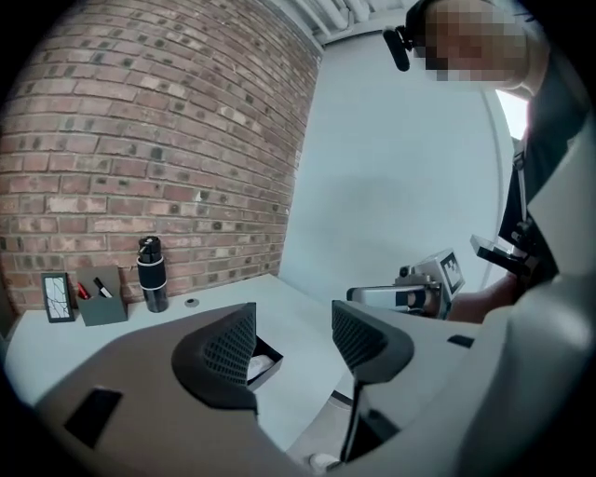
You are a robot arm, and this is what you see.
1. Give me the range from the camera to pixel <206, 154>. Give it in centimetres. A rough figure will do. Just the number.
42
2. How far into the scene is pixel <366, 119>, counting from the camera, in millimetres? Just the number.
590
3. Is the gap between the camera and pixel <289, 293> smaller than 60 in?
yes
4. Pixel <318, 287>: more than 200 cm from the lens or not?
no
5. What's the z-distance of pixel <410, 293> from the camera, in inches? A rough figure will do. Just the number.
6
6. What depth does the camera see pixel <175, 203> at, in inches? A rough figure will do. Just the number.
15
